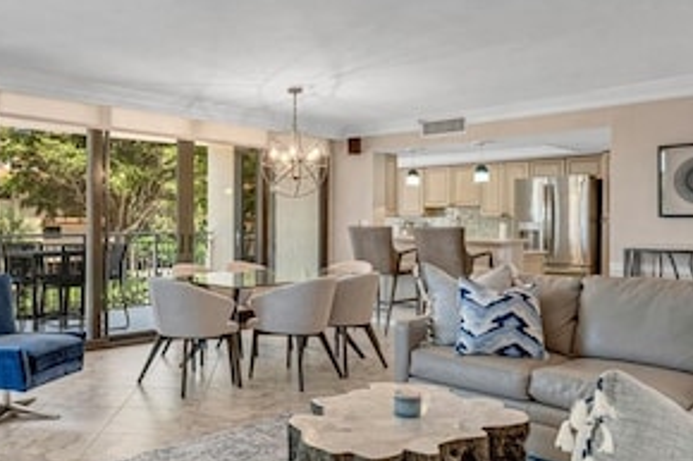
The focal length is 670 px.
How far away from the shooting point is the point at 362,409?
9.00 feet

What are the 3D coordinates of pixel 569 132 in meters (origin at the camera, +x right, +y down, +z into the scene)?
(2.08, -0.94, 6.91)

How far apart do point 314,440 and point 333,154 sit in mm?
6300

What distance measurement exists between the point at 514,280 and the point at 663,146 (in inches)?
113

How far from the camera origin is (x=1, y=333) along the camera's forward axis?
3.87m

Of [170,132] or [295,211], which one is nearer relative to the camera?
[170,132]

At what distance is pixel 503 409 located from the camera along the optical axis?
2847mm

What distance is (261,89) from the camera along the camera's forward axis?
5970 mm

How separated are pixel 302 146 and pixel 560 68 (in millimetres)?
2179

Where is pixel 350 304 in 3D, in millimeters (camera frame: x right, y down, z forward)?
(-11, 571, 5209)

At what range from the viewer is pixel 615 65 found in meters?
5.49

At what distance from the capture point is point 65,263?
6157mm

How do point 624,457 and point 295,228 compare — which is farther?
point 295,228

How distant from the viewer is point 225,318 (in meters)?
4.64

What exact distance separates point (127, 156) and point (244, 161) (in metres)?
1.53

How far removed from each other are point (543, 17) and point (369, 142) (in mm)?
4230

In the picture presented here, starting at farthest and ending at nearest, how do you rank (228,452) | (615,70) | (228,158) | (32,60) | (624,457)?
(228,158) > (615,70) > (32,60) > (228,452) > (624,457)

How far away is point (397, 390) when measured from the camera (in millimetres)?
2839

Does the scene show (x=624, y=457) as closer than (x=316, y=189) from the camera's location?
Yes

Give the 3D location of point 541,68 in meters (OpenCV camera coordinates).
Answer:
(1.45, -1.25, 5.50)

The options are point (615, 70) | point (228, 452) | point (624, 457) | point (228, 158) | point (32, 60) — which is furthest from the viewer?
point (228, 158)

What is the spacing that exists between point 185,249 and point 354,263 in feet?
5.63

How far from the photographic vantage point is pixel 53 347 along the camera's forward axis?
145 inches
